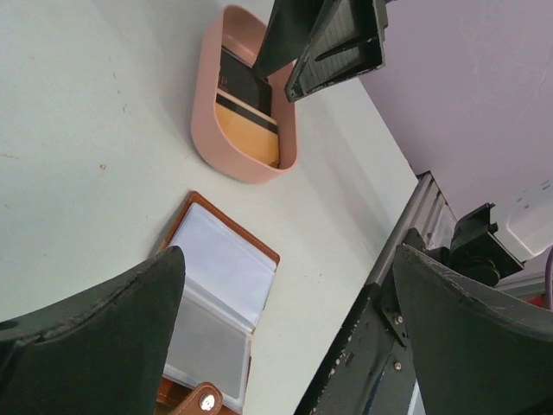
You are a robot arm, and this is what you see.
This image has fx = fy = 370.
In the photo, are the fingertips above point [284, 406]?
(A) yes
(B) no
A
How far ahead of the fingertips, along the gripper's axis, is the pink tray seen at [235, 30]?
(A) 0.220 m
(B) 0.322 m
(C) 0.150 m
B
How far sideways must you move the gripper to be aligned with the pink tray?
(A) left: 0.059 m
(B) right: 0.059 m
A
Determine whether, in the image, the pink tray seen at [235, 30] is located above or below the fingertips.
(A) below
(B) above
B
